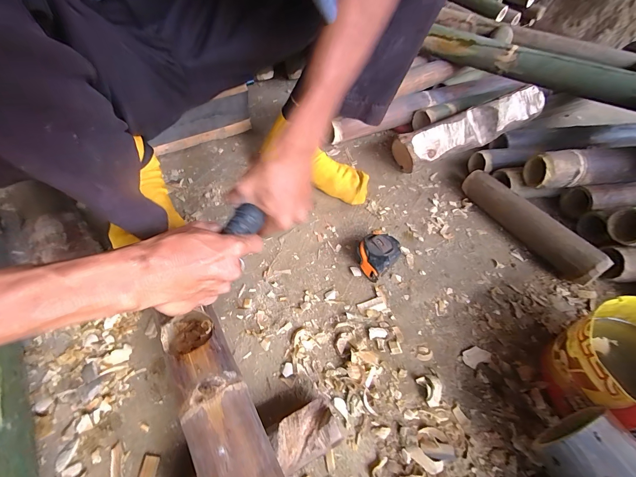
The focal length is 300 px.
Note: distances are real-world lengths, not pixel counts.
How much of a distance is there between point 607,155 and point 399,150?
0.381 m

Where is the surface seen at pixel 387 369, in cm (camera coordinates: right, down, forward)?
(8.3, 15.7, 36.2)

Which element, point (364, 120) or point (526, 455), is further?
point (364, 120)

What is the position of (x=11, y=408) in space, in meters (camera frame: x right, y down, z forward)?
(-0.279, 0.154, 0.274)

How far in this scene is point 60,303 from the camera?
0.202 meters

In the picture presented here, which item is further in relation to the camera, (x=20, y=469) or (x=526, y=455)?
(x=526, y=455)

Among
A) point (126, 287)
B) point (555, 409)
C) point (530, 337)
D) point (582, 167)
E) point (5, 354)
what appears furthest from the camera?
point (582, 167)

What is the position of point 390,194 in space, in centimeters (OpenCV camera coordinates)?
(13.5, -8.3, 56.8)

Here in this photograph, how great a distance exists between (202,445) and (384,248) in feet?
1.043

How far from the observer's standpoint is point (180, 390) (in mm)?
272

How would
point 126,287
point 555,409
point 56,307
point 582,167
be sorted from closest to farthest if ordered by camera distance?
point 56,307 → point 126,287 → point 555,409 → point 582,167

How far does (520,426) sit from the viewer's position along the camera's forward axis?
0.326 meters

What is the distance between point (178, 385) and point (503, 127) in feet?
2.227

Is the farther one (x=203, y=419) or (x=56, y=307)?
(x=203, y=419)

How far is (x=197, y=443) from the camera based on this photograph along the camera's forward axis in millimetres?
246

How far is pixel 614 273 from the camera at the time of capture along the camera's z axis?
43.1 centimetres

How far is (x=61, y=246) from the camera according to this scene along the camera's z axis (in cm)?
36.7

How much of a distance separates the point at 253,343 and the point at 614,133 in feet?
2.717

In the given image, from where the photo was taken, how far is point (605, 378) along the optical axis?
28.1 cm

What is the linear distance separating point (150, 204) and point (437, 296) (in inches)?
15.19

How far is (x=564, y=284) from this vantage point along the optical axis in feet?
1.461

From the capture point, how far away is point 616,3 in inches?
46.12

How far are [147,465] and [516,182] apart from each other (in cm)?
64.8
